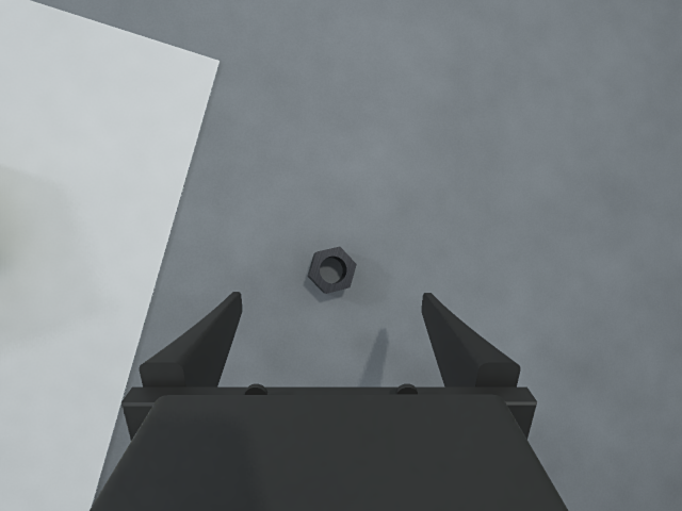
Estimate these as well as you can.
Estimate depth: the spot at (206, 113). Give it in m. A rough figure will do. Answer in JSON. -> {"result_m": 0.17}
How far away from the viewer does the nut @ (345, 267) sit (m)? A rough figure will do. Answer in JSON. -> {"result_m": 0.17}
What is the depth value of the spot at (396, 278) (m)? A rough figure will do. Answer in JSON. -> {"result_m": 0.18}
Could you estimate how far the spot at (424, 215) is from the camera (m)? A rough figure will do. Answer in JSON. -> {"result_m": 0.19}
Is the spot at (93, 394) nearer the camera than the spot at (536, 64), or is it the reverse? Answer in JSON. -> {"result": "spot at (93, 394)"}
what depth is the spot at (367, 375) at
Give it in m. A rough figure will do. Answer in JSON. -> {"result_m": 0.18}
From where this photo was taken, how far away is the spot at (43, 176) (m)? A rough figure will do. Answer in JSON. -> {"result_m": 0.16}
